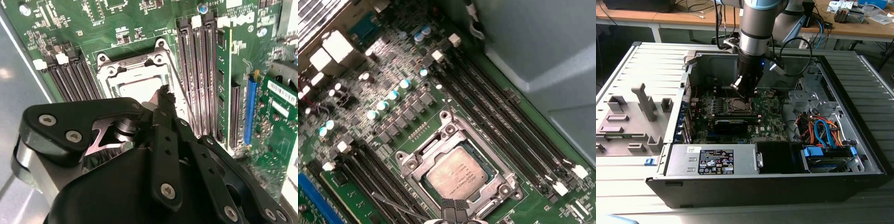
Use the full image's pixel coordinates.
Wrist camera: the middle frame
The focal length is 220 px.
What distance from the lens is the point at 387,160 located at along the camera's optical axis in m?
0.201

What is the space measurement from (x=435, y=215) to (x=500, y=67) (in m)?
0.144

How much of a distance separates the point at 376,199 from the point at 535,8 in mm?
190

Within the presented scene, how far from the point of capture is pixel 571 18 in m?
0.096

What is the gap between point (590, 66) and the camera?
104 mm

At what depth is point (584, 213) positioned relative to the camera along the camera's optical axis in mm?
190

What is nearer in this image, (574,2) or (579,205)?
(574,2)

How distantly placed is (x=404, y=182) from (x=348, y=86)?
0.345 ft

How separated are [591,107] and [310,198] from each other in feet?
0.760

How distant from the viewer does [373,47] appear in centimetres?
20.6

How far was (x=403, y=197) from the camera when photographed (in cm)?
19.4

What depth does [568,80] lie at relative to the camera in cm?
12.6

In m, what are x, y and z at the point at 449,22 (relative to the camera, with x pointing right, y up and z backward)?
(0.002, 0.083, -0.205)

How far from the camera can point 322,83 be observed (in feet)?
0.651

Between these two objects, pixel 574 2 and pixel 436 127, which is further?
pixel 436 127

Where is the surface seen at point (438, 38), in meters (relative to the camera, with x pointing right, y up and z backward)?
(-0.008, 0.068, -0.203)
